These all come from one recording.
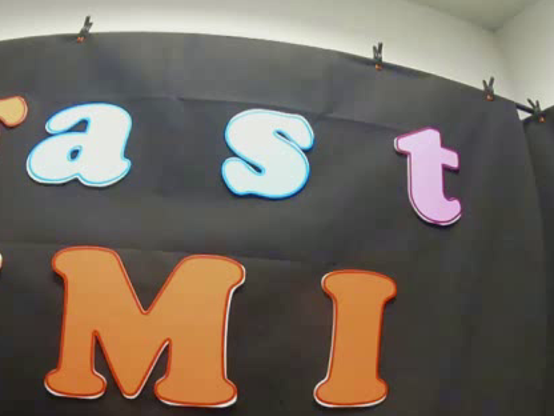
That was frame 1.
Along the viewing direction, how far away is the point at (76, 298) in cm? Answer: 80
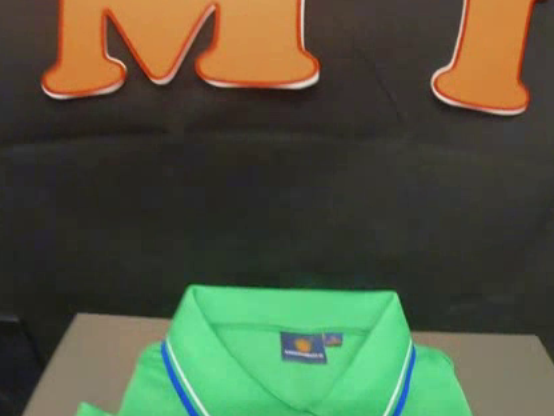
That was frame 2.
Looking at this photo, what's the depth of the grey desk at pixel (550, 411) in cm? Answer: 25
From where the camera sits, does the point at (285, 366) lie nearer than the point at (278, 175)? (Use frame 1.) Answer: yep
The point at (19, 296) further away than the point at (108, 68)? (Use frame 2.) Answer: yep
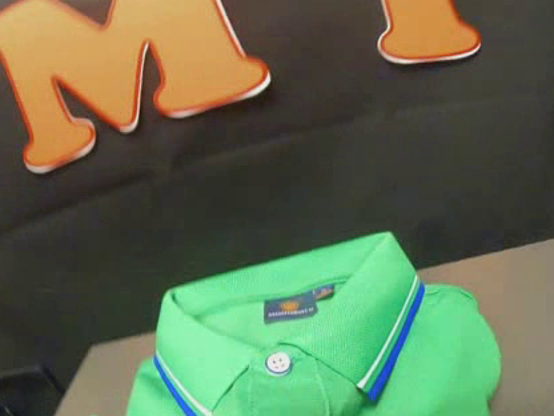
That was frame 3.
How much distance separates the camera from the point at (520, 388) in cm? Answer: 18
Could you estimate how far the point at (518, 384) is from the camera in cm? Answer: 18
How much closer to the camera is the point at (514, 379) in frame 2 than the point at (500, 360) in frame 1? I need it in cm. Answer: 68
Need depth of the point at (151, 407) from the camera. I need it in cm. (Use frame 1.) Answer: 74
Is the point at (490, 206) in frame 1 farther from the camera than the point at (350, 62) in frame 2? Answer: yep
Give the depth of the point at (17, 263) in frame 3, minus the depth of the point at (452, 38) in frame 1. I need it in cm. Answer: -104
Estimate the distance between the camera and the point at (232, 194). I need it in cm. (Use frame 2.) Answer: 69
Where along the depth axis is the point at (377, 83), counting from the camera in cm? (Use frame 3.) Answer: 63
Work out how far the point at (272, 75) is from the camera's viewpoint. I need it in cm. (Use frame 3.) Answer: 62
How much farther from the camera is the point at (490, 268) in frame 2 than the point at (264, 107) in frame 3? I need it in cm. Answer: 12
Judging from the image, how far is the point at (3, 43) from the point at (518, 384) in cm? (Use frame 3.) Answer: 81
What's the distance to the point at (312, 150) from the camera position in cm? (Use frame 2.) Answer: 66
